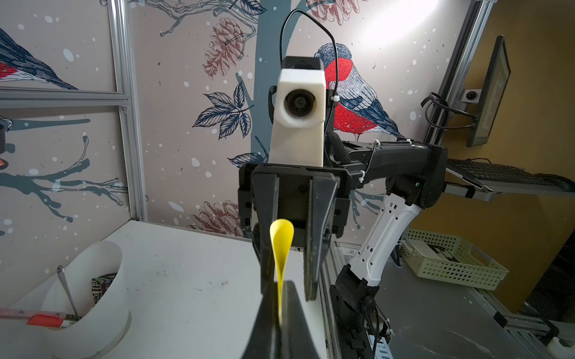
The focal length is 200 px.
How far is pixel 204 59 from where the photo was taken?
641 mm

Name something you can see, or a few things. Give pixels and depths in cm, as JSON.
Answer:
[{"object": "yellow paper", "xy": [281, 236], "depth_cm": 10.7}]

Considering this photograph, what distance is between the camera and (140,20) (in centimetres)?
61.7

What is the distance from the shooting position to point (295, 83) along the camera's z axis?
127 millimetres

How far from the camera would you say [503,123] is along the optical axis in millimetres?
695

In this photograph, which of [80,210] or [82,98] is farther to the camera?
[80,210]

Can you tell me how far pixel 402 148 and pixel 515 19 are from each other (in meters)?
0.675

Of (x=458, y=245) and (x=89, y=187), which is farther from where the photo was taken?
(x=458, y=245)

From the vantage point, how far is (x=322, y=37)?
609mm

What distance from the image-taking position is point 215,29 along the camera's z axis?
61.4 cm

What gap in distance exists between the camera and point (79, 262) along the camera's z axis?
39.4 cm

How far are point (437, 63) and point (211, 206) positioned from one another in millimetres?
897

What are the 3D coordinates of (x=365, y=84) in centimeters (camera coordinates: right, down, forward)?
(26.1, -27.2, 64.5)

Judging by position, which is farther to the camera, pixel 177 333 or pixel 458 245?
pixel 458 245

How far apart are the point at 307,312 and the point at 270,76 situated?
2.207 ft

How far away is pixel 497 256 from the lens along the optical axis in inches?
35.21

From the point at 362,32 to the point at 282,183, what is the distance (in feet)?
2.084

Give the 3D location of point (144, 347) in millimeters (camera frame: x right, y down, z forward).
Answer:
(-285, 329, 410)
